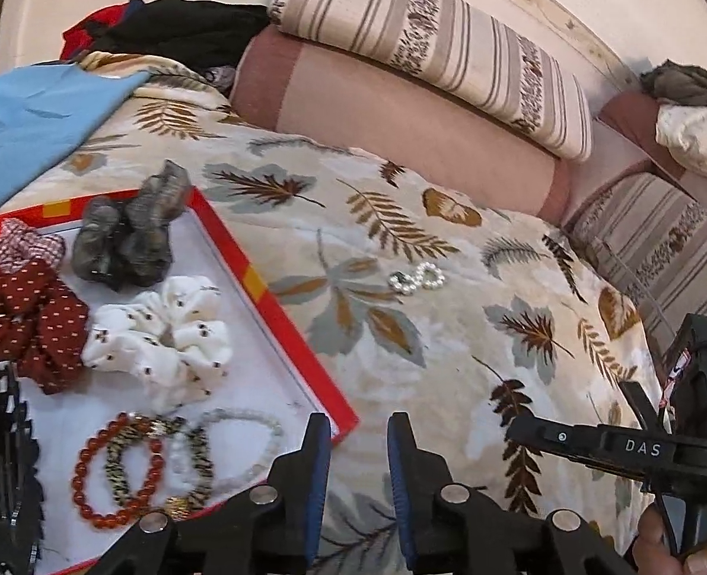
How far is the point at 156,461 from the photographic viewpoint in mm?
151

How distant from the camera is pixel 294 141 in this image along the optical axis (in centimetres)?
57.1

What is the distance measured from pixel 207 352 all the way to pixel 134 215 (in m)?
0.103

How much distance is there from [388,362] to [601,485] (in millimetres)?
266

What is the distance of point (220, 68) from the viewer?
60.4cm

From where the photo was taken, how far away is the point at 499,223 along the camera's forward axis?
662 mm

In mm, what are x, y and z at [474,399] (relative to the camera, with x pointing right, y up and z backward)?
(106, -96, -295)

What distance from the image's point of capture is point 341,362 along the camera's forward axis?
0.881 feet

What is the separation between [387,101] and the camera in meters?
0.634

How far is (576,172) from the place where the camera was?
31.99 inches

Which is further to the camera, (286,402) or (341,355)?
(341,355)

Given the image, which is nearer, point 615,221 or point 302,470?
point 302,470

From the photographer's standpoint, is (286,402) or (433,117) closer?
(286,402)

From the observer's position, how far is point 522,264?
558 mm

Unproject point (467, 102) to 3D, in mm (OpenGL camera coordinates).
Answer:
(227, 384, -655)

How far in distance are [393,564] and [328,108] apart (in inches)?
26.79

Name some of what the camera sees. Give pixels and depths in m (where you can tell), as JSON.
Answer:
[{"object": "red-rimmed white tray", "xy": [298, 336], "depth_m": 0.229}, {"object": "white pearl bracelet", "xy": [417, 277]}]

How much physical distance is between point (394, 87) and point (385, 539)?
69.8cm
